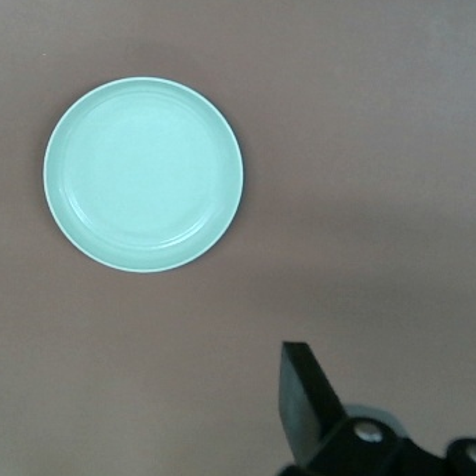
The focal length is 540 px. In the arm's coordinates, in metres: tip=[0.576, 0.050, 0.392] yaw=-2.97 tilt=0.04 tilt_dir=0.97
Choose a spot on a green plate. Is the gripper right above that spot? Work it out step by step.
Green plate: at (142, 174)
Going straight down, the gripper lands at: (160, 162)
Offset right in the picture: about -0.018 m
Offset up in the picture: about -0.013 m
Picture right, in the arm's axes = (cos(yaw), sin(yaw)) = (cos(-2.97), sin(-2.97)) = (-0.985, -0.171)
Picture up, in the arm's axes = (-sin(yaw), cos(yaw)) = (0.171, -0.985)
Move = offset right * picture right + offset up * picture up = -0.018 * (-0.985, -0.171) + (-0.013) * (0.171, -0.985) = (0.016, 0.016) m
Target = tip + move = (0.576, 0.050) + (0.016, 0.016) = (0.592, 0.066) m
Distance to move = sqrt(0.016^2 + 0.016^2) = 0.023 m
Lined up (within 0.02 m)? 0.023 >= 0.02, so no
